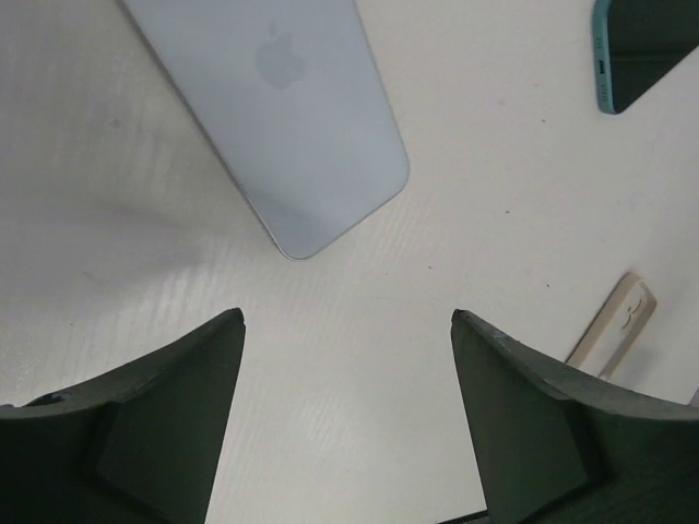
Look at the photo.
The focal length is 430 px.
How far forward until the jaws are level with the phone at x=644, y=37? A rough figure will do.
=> About 17 cm.
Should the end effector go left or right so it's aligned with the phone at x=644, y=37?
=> Right.
